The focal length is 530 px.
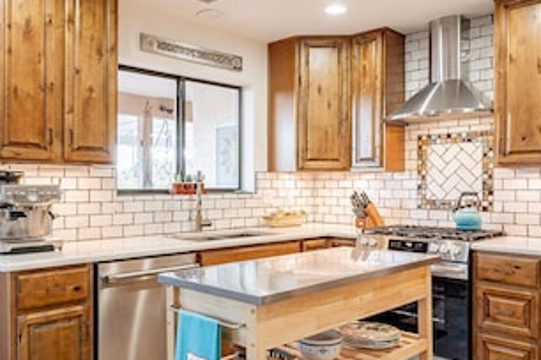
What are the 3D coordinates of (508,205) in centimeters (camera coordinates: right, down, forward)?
(172, 19, 390)

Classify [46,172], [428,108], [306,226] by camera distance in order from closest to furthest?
[46,172] < [428,108] < [306,226]

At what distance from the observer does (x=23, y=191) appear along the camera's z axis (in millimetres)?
2693

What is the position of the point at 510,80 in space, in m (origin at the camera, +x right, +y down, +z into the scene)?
(1.54, -0.64, 3.50)

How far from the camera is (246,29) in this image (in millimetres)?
4230

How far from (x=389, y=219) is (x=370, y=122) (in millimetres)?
866

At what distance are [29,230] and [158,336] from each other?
36.1 inches

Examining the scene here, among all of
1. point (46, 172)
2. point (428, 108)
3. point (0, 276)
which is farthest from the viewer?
point (428, 108)

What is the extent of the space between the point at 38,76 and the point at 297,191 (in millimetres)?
2661

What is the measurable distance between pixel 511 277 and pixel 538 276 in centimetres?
15

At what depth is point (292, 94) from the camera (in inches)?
175

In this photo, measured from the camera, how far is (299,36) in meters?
4.41

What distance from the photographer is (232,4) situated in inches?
144

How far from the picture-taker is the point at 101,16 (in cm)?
309

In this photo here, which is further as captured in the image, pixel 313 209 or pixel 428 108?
pixel 313 209

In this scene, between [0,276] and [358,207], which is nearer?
[0,276]

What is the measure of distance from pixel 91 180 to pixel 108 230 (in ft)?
1.18

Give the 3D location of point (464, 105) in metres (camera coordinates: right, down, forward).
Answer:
(1.33, -0.52, 3.72)

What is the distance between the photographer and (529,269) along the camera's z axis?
3.11 m

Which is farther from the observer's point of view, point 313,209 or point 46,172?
point 313,209

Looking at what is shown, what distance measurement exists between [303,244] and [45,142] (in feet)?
6.45

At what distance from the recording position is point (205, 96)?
4.33 meters

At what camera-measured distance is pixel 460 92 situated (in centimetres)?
384
